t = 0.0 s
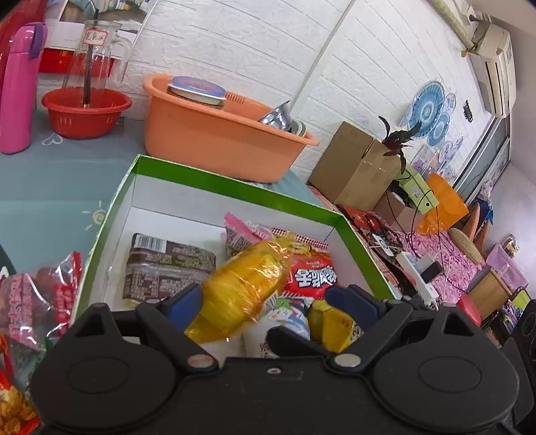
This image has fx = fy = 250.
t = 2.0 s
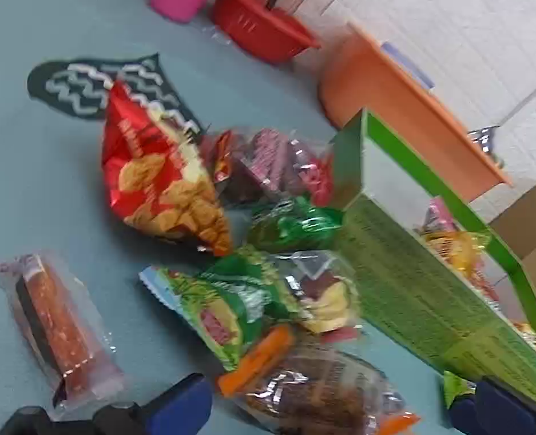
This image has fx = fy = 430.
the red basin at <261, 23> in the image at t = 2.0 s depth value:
50.9 centimeters
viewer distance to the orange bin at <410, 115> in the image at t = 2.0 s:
49.8 centimeters
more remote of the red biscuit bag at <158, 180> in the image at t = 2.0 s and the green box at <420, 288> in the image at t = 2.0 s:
the green box
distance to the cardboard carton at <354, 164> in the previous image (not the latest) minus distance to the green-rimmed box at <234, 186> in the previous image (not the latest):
44.2 centimeters
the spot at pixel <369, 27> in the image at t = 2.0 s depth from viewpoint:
66.6 centimeters
